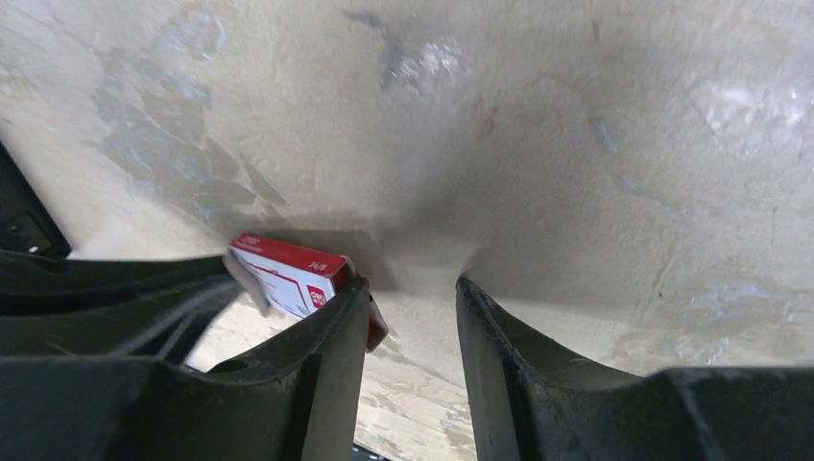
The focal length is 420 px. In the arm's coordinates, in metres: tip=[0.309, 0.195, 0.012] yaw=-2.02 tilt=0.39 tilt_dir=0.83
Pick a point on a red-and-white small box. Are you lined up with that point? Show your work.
Red-and-white small box: pixel (300, 274)
Where the gripper would land: (423, 283)
Gap right in the picture ≈ -0.040 m
Gap up in the picture ≈ 0.009 m
Picture right, in the arm's axes = (cos(yaw), sin(yaw)) = (cos(-2.02), sin(-2.02)) = (-0.434, -0.901)
Picture up, in the arm's axes = (-sin(yaw), cos(yaw)) = (0.901, -0.434)
Move = gap right × picture right + gap up × picture up = -0.040 × (-0.434, -0.901) + 0.009 × (0.901, -0.434) = (0.025, 0.032) m
Goal = tip + move = (0.309, 0.195) + (0.025, 0.032) = (0.334, 0.227) m
Length of the move = √(0.025² + 0.032²) = 0.041 m
Lined up (within 0.02 m)? 0.041 ≥ 0.02, so no
